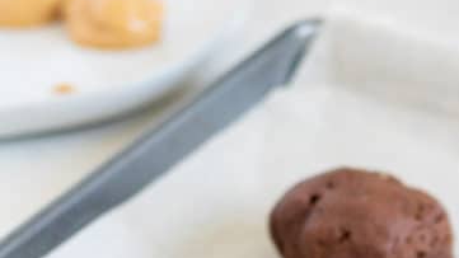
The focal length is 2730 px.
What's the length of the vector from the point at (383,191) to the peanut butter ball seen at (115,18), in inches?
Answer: They're about 6.4 inches apart.
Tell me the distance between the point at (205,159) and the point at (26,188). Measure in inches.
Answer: The distance is about 2.8 inches.
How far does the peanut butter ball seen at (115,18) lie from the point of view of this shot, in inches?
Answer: Roughly 41.2 inches from the viewpoint.
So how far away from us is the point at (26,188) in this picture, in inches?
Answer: Depth: 40.2 inches.
